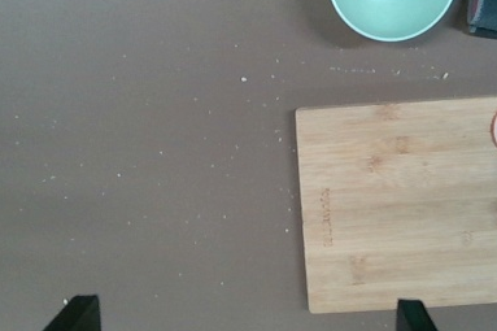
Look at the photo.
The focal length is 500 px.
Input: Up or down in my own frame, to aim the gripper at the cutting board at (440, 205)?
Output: down
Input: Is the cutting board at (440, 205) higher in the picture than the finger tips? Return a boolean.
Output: true
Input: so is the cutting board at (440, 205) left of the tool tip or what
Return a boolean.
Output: false
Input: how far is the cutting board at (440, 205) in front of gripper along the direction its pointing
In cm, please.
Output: 37.3 centimeters
